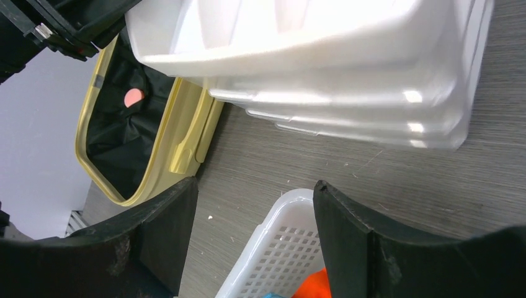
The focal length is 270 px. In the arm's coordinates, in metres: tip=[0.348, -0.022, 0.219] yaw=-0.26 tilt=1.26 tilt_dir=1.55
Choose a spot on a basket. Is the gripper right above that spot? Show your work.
Basket: at (281, 257)
Spot straight below the gripper: (365, 210)
Error right in the picture ≈ -0.075 m
Error up in the picture ≈ -0.050 m
Picture right, in the arm's axes = (cos(yaw), sin(yaw)) = (cos(-0.26), sin(-0.26)) = (0.966, -0.257)
Picture up, in the arm's axes = (-sin(yaw), cos(yaw)) = (0.257, 0.966)
Move = error right × picture right + error up × picture up = -0.075 × (0.966, -0.257) + (-0.050) × (0.257, 0.966) = (-0.085, -0.029) m
Goal = tip + move = (0.348, -0.022) + (-0.085, -0.029) = (0.263, -0.051) m
Distance to move = √((-0.085)² + (-0.029)²) = 0.090 m
Lined up (within 0.02 m)? 0.090 ≥ 0.02, so no
